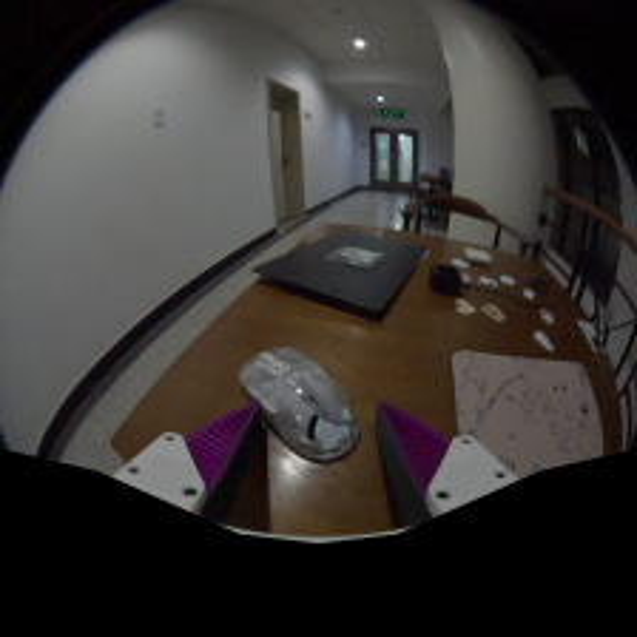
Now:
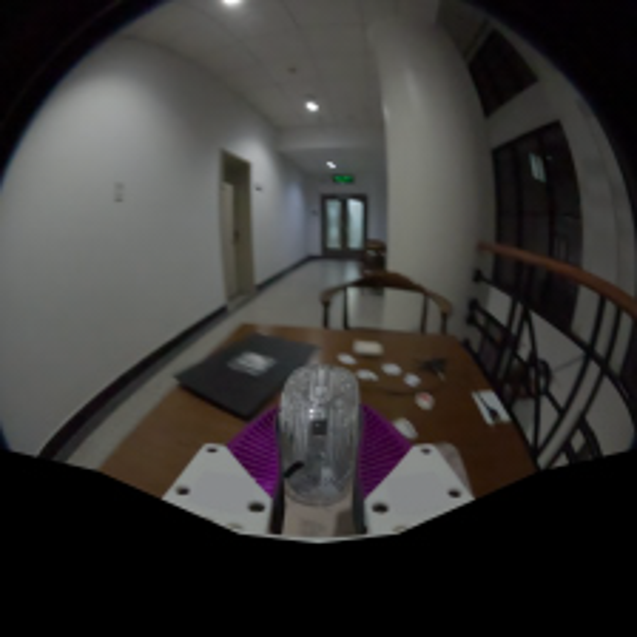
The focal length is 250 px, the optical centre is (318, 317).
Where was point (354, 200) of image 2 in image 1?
[403, 135]
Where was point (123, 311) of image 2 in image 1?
[166, 235]
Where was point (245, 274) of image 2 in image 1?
[295, 199]
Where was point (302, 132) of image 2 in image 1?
[350, 67]
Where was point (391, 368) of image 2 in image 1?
[505, 279]
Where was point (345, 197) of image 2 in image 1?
[395, 131]
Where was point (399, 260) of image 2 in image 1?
[467, 189]
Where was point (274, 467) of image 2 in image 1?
on the gripper
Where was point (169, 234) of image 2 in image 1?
[216, 156]
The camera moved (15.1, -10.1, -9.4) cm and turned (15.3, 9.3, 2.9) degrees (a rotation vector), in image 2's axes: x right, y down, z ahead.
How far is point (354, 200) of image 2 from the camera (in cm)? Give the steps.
Same point in image 1: (403, 135)
Lens distortion: too large to triangulate
Estimated depth ≈ 666.1 cm
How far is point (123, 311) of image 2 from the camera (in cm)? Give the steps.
Same point in image 1: (166, 235)
Lens distortion: too large to triangulate
Estimated depth ≈ 149.9 cm
